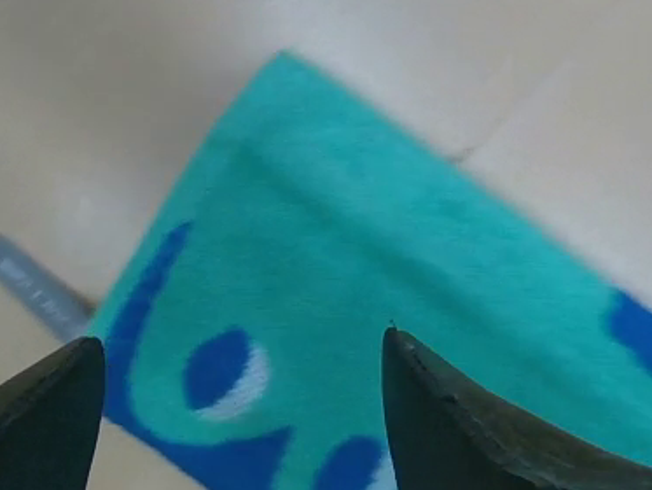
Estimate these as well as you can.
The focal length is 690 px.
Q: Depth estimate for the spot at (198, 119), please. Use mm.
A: 223
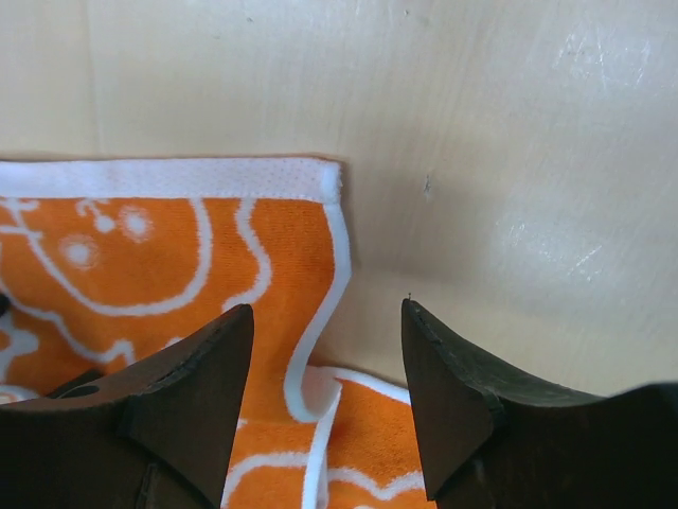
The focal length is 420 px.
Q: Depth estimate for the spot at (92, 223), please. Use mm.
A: 194
